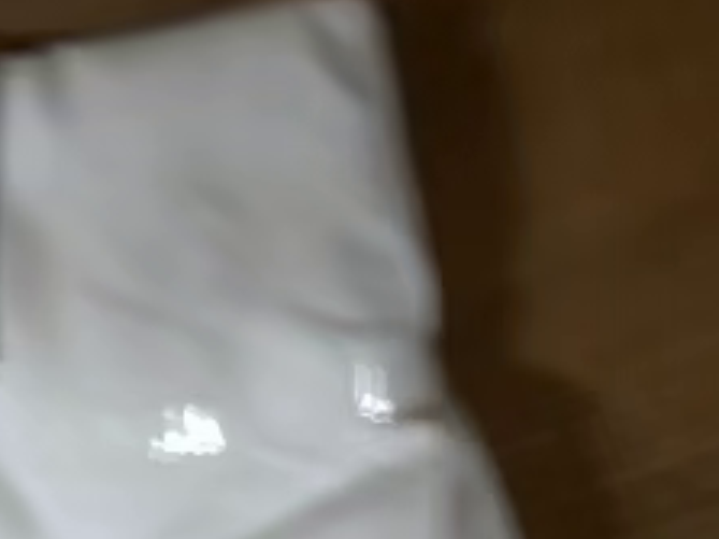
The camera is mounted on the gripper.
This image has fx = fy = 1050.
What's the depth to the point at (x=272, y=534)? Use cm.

The camera is separated from the point at (x=272, y=534) by 21.9 cm.

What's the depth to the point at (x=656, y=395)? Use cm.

The camera is separated from the point at (x=656, y=395) by 22.7 cm.

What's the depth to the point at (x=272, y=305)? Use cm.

The camera is separated from the point at (x=272, y=305) by 21.8 cm.

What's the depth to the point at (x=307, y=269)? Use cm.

The camera is separated from the point at (x=307, y=269) by 21.8 cm.

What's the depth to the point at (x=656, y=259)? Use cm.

The camera is separated from the point at (x=656, y=259) by 22.6 cm.

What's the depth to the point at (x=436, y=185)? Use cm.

The camera is separated from the point at (x=436, y=185) by 23.7 cm.

